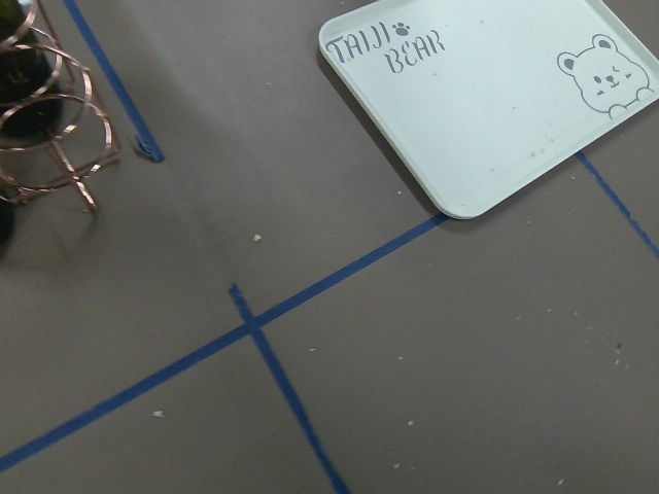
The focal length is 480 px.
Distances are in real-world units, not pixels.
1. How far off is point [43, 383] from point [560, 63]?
around 62.6 centimetres
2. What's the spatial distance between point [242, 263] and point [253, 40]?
around 24.8 centimetres
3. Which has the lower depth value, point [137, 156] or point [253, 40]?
point [137, 156]
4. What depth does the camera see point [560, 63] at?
around 57.2 centimetres
